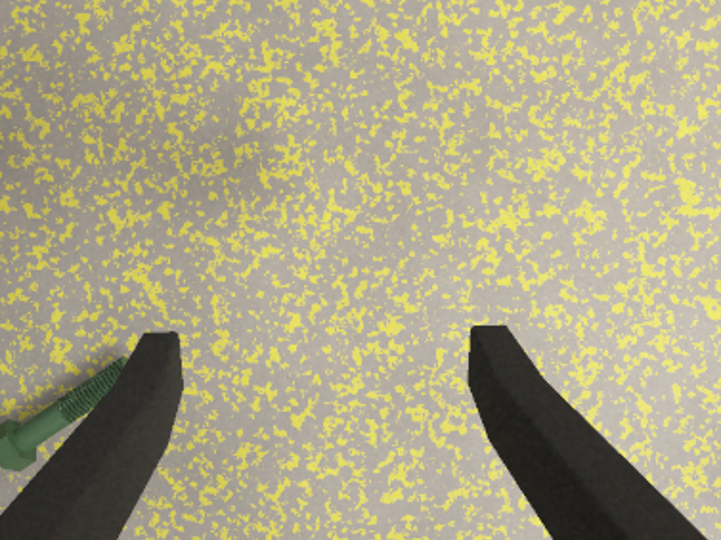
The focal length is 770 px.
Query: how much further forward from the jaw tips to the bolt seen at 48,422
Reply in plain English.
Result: Along the tool axis, the bolt seen at 48,422 sits beyond the tool tip by 0.074 m.
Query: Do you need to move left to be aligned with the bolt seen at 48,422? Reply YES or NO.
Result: YES
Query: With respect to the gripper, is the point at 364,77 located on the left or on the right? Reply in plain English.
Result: With the gripper as reference, the point at 364,77 sits to the right.
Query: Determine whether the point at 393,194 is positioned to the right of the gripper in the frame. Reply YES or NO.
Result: YES
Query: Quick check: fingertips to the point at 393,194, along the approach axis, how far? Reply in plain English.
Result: To be level with the point at 393,194, the gripper must still advance 0.109 m.
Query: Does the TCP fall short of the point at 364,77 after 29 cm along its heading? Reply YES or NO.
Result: NO
